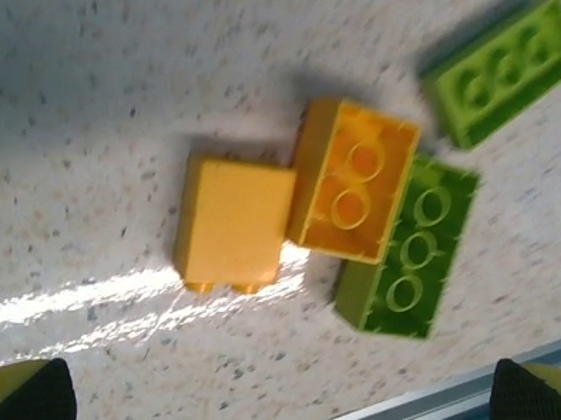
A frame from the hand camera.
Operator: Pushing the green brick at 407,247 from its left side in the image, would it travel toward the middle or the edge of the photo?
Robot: the edge
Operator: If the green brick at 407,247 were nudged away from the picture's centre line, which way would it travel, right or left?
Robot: right
